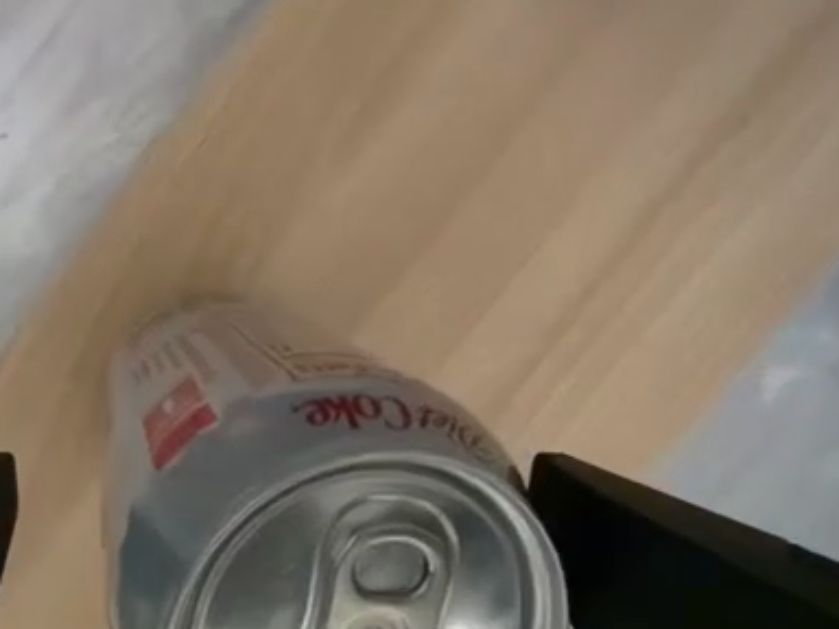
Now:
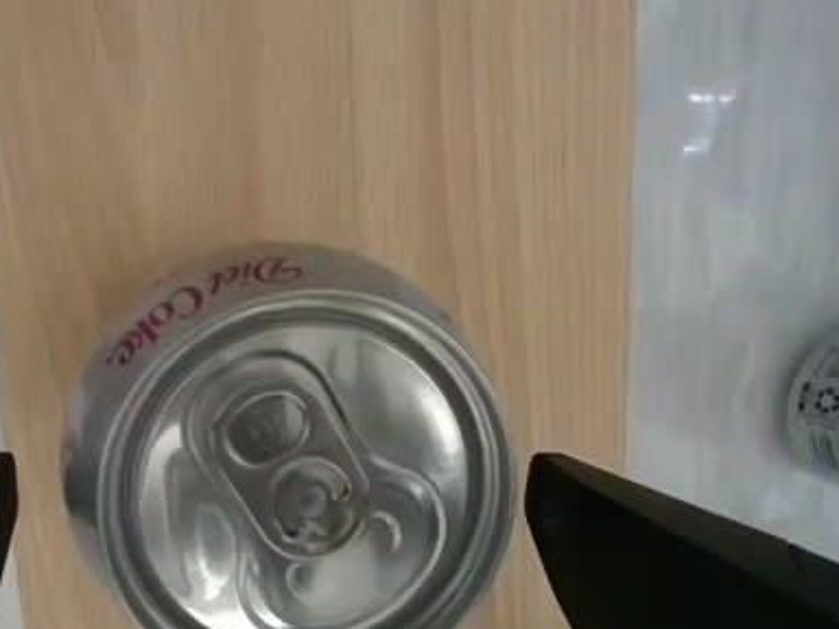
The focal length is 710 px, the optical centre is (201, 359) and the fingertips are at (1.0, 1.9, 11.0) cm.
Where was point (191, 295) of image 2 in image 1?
[400, 411]
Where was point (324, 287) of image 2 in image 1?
[503, 483]
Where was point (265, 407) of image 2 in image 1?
[403, 550]
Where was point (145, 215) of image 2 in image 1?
[272, 262]
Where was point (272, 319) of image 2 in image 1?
[453, 480]
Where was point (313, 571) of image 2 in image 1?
out of view
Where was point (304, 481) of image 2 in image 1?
out of view
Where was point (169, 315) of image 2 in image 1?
[375, 414]
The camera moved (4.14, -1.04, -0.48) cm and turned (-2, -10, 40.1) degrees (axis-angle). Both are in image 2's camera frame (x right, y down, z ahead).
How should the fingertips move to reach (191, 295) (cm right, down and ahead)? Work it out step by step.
Same point in image 1: (400, 411)
Lens distortion: small
Without the rotation = (400, 411) rotated by (2, 10, -40.1) degrees = (509, 197)
Disparity in x = 509 - 191 = 318 px
Pixels from centre = 509 - 201 = 308 px
Depth = (focal length · move right - pixels from centre · move ahead) / disparity = (710 · 4.14 - 308 · (-0.48)) / 318 = (2939.4 - (-147.84)) / 318 = 3087.24 / 318 = 9.7 cm
Right of the camera = (x - centre x) · depth / focal length = (191 - 201) · 9.7 / 710 = -0.1 cm
Down from the camera = (y - centre y) · depth / focal length = (295 - 359) · 9.7 / 710 = -0.9 cm
Offset = (right, down, depth) - fingertips = (-0.1, -0.9, 9.7) - (1.0, 1.9, 11.0) = (-1.1, -2.8, -1.3) cm
Is that point where the fingertips would close? no
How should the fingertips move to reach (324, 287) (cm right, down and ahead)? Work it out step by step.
Same point in image 1: (503, 483)
Lens distortion: small
Without the rotation = (503, 483) rotated by (2, 10, -40.1) degrees = (655, 181)
Disparity in x = 655 - 324 = 331 px
Pixels from centre = 655 - 201 = 454 px
Depth = (focal length · move right - pixels from centre · move ahead) / disparity = (710 · 4.14 - 454 · (-0.48)) / 331 = (2939.4 - (-217.92)) / 331 = 3157.32 / 331 = 9.5 cm
Right of the camera = (x - centre x) · depth / focal length = (324 - 201) · 9.5 / 710 = 1.6 cm
Down from the camera = (y - centre y) · depth / focal length = (287 - 359) · 9.5 / 710 = -1.0 cm
Offset = (right, down, depth) - fingertips = (1.6, -1.0, 9.5) - (1.0, 1.9, 11.0) = (0.6, -2.9, -1.5) cm
Is that point where the fingertips would close? no
